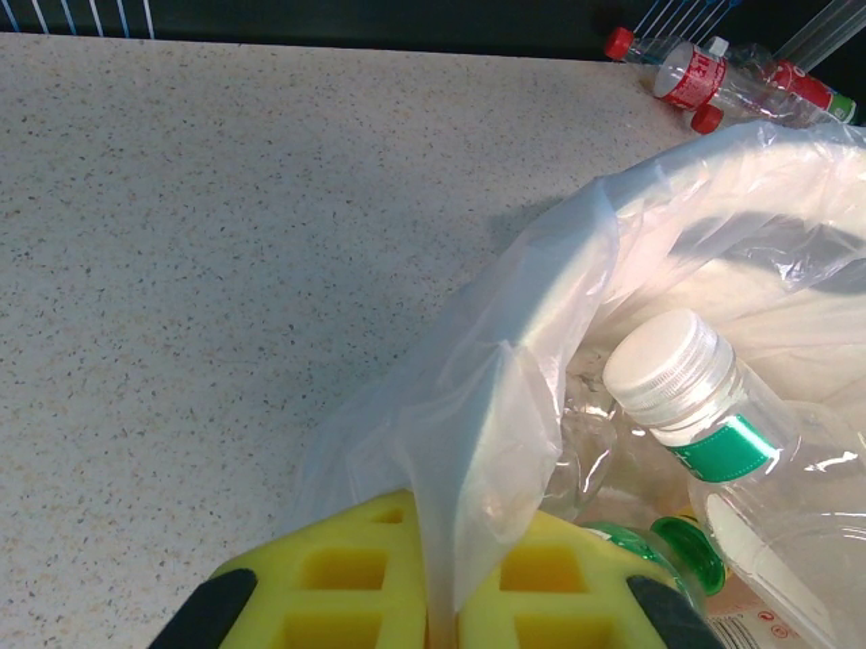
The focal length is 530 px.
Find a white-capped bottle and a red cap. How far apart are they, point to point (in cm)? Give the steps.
White-capped bottle: pixel (777, 467), depth ≈ 17.9 cm
Red cap: pixel (620, 39), depth ≈ 56.9 cm
Offset across the image ≈ 36.9 cm
Depth offset = 56.9 - 17.9 = 39.0 cm
Straight-line distance = sqrt(offset across the image^2 + depth offset^2) = sqrt(36.9^2 + 39.0^2) = 53.7 cm
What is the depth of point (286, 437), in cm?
35.5
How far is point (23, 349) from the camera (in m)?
0.323
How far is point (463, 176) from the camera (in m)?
0.485
